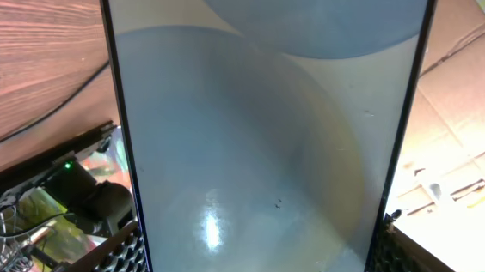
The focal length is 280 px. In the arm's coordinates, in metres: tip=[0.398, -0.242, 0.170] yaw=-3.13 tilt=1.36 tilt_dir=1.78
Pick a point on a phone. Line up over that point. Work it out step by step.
Phone: at (267, 69)
Where the gripper would land: (244, 236)
Error right in the picture ≈ 0.041 m
Error up in the picture ≈ 0.020 m
Picture right, in the arm's axes = (cos(yaw), sin(yaw)) = (cos(-3.13), sin(-3.13)) = (-1.000, -0.012)
Picture up, in the arm's axes = (-sin(yaw), cos(yaw)) = (0.012, -1.000)
Move = error right × picture right + error up × picture up = 0.041 × (-1.000, -0.012) + 0.020 × (0.012, -1.000) = (-0.041, -0.020) m
Goal = tip + move = (0.398, -0.242) + (-0.041, -0.020) = (0.357, -0.262) m
Distance to move = √((-0.041)² + (-0.020)²) = 0.046 m
Lined up before moving (within 0.02 m)? 0.046 ≥ 0.02, so no
